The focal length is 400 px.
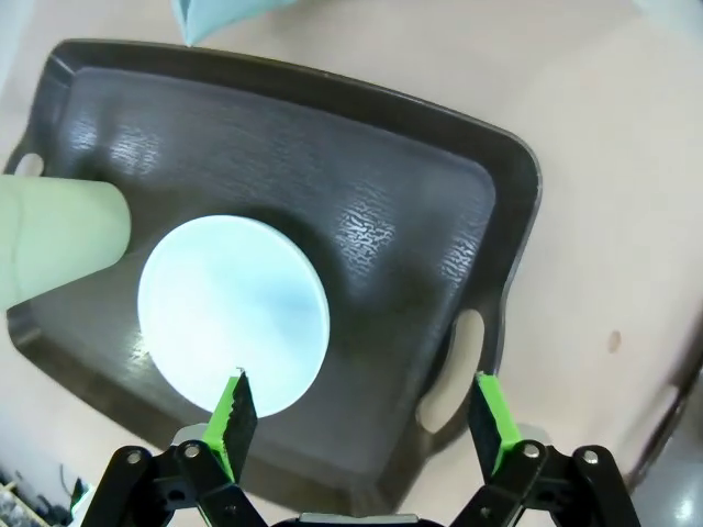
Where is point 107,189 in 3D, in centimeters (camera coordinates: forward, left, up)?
(24.6, 17.7, 5.9)

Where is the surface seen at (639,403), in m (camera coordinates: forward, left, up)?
(0.233, -0.214, -0.099)

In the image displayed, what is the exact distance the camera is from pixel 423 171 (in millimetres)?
228

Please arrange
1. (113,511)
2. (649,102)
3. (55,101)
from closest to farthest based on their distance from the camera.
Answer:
(113,511) → (649,102) → (55,101)

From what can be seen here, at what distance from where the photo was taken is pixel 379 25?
0.218 meters

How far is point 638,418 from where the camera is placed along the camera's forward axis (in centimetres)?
23.5

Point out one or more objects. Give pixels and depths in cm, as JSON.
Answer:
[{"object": "blue bowl", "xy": [233, 329], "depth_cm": 20.7}]

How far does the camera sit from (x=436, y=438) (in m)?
0.233

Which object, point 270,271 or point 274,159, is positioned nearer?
point 270,271

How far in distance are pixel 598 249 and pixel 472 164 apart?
99 mm

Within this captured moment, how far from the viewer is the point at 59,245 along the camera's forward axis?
18.7cm

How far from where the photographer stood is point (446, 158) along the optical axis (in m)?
0.225

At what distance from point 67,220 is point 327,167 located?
163 mm

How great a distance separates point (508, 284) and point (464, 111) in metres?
0.105

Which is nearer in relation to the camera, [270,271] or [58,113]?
[270,271]

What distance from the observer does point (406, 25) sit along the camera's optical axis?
0.215 m

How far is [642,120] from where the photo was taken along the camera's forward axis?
0.658 feet

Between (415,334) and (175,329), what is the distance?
14.5cm
